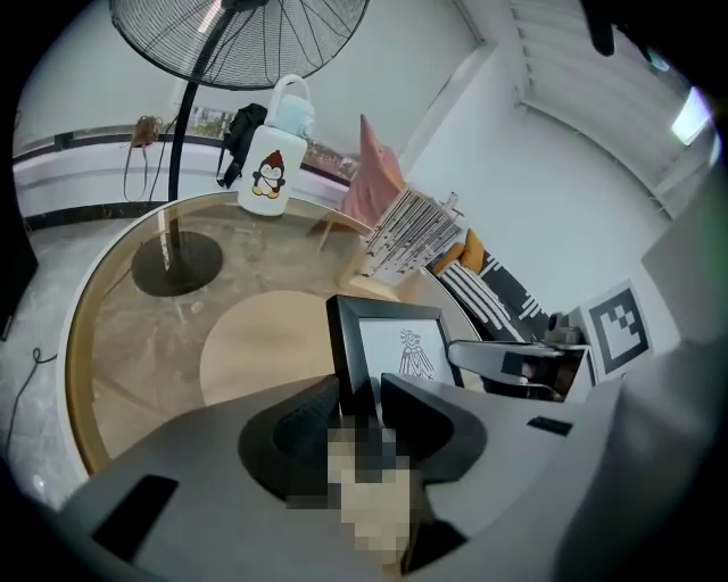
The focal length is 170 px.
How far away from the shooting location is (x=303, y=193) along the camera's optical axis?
1.029m

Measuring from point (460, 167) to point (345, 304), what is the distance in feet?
7.273

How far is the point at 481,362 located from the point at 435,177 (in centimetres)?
188.7

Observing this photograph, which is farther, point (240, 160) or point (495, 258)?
point (495, 258)

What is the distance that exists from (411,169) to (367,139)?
29.53 inches

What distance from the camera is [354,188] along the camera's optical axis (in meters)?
0.890

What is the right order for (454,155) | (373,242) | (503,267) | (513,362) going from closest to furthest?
1. (513,362)
2. (373,242)
3. (454,155)
4. (503,267)

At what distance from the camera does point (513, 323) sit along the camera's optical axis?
1.159m

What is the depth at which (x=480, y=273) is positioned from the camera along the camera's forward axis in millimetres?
1694

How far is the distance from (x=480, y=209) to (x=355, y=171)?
1.515 metres

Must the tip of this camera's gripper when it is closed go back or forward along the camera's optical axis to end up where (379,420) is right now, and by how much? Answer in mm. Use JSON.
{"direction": "back", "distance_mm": 19}

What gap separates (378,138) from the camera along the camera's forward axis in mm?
1108

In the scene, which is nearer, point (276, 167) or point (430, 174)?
point (276, 167)

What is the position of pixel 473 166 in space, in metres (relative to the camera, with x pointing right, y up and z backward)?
(1.348, 1.462, -1.537)

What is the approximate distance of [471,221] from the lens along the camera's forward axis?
1771mm

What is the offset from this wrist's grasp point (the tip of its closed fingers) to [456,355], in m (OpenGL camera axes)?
(0.089, -0.011, -0.042)

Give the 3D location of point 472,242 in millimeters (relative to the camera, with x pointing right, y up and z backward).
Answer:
(1072, 453, -1422)

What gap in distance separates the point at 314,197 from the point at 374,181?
491mm

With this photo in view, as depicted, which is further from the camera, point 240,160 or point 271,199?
point 240,160

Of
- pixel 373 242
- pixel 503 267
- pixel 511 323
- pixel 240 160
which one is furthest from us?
pixel 503 267

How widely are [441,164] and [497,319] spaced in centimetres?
152.3

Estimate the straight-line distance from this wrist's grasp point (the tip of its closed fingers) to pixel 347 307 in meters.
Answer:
0.045

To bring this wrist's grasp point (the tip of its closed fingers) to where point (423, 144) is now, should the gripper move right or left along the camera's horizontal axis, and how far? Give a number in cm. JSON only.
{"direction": "right", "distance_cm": 54.4}

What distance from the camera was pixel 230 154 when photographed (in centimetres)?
62.0

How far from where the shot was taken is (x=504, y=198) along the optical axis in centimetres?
147.0

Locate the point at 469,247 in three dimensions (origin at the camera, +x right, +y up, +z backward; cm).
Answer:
(102.9, 40.5, -142.2)

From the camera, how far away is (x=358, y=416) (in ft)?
0.288
